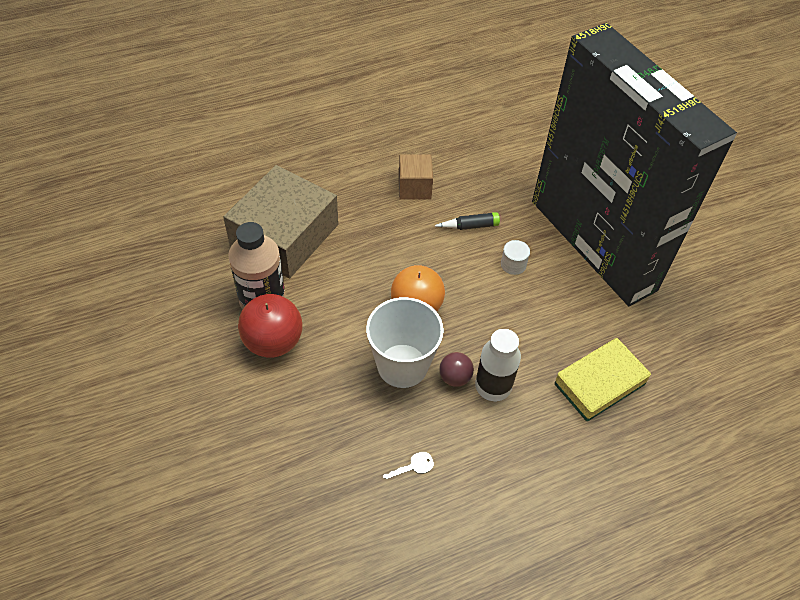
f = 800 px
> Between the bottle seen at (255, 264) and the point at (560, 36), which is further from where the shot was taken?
the point at (560, 36)
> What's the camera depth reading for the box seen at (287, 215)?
100 centimetres
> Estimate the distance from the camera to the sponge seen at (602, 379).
92 centimetres
